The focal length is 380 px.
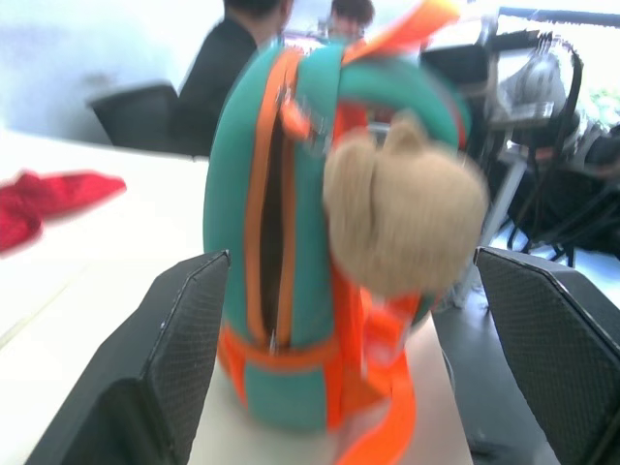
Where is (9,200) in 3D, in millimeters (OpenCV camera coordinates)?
(-393, -45, 492)

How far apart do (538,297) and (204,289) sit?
68 millimetres

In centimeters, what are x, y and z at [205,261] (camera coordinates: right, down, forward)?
(-2.3, 0.6, 8.5)

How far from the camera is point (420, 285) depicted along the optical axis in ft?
0.445

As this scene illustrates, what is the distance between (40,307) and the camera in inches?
14.40

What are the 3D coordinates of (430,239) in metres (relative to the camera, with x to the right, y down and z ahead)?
(0.040, 0.002, 0.127)

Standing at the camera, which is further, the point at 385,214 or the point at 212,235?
the point at 212,235

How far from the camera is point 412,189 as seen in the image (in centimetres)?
12.9

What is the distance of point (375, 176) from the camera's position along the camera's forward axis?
0.135 m

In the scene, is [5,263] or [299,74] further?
[5,263]

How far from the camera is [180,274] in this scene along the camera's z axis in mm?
77

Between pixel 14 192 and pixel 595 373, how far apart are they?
634 millimetres

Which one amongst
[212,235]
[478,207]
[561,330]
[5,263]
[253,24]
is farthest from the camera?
[253,24]

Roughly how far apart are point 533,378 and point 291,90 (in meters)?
0.135

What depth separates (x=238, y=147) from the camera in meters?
0.165

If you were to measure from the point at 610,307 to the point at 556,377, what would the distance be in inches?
0.62

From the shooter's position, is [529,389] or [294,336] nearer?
[529,389]

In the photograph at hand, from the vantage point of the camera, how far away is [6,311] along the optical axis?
0.355m

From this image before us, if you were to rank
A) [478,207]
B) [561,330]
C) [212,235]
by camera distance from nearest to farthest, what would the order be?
1. [561,330]
2. [478,207]
3. [212,235]

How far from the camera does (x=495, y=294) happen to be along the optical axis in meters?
0.095

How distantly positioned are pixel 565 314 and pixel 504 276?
0.076ft

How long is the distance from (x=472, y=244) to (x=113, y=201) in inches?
21.84

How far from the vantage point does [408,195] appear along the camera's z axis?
0.129 m
